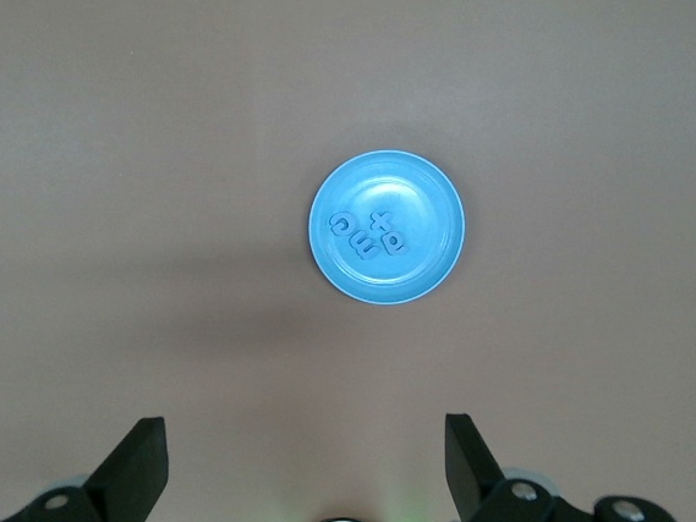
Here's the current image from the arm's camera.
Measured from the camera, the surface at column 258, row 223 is 0.624 metres away.
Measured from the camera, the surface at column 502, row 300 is 0.641 metres away.
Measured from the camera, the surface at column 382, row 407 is 0.670 metres away.
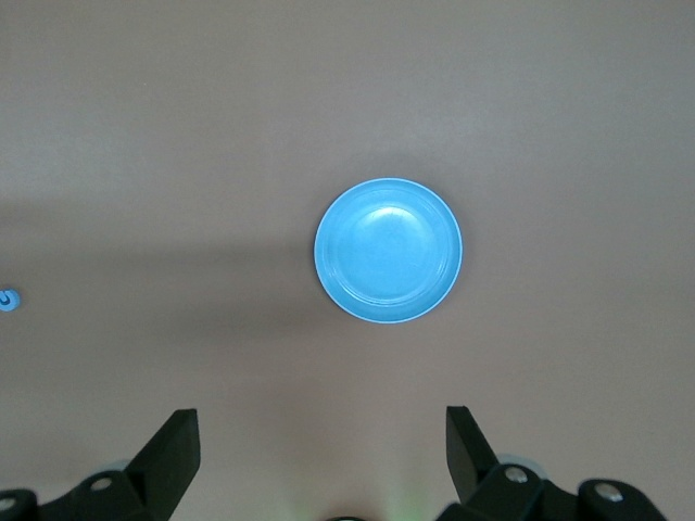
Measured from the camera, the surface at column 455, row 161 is 0.558 metres away.
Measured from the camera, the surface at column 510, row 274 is 0.584 metres away.
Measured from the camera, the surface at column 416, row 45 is 0.531 metres away.
